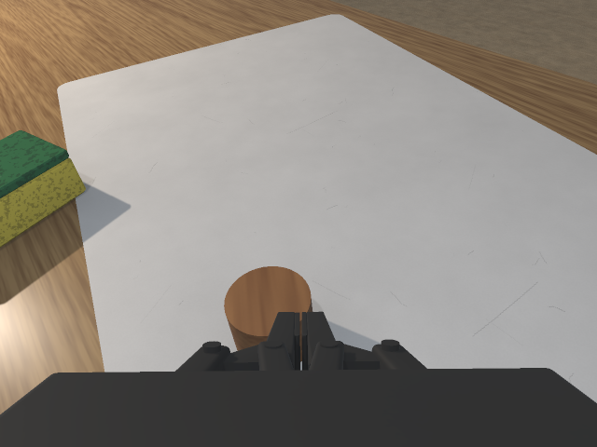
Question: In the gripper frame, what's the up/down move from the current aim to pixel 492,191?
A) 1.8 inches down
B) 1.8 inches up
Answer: B

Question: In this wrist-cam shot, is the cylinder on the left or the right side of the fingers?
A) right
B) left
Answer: B

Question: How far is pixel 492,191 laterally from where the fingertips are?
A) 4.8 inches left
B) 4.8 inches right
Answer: B

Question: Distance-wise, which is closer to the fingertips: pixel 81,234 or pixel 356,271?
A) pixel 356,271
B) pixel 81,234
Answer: A

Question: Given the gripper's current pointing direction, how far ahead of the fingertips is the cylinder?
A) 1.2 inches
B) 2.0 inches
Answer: B

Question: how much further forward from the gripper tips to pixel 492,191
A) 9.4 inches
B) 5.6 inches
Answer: B

